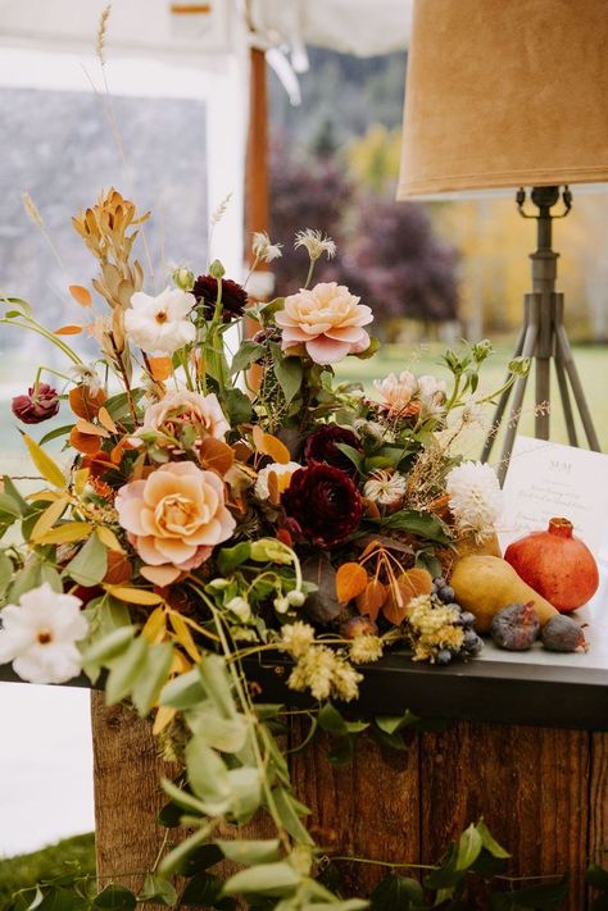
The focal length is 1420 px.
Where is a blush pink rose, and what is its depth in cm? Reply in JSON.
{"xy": [175, 515], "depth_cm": 107.0}
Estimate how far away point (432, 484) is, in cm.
119.9
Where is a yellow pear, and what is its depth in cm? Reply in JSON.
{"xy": [493, 590], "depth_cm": 116.4}
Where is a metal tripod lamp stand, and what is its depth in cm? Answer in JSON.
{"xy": [543, 340], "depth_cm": 172.3}
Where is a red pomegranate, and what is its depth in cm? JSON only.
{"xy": [556, 565], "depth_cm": 120.2}
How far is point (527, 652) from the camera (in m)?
1.150
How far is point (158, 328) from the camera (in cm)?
110.5
